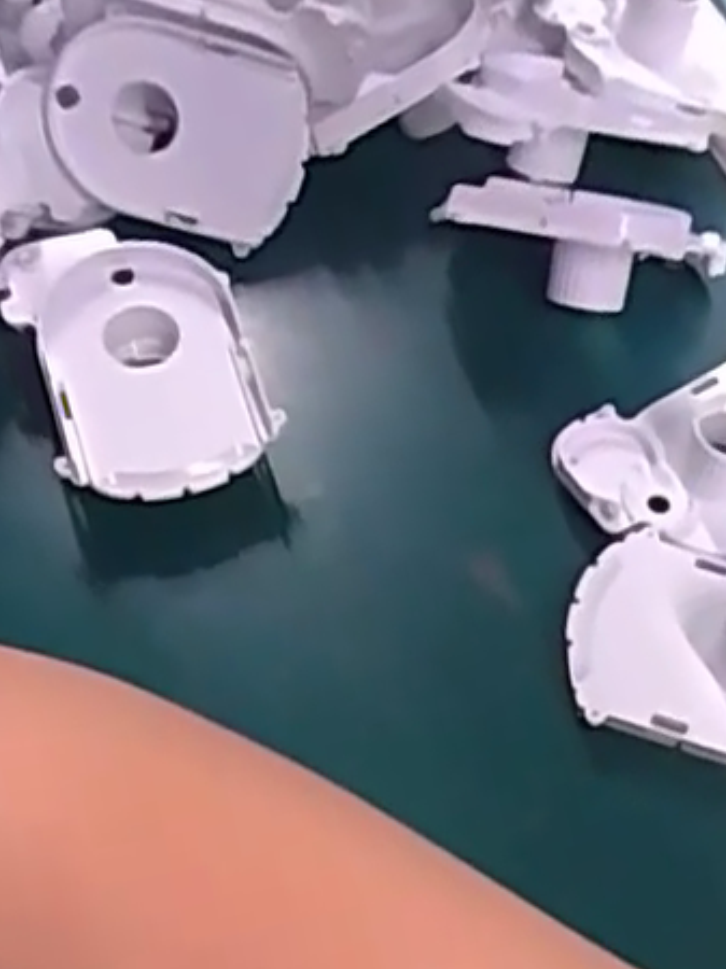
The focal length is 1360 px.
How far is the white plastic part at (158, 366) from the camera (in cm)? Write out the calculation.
Opposite edges: (89, 230), (183, 498)
Physical span ≈ 9.4 cm
Span in pixels = sqrt((183 - 89)^2 + (498 - 230)^2) = 284 px
Distance = focal length * physical span / span in pixels = 1360 * 9.4 / 284 = 45.0 cm
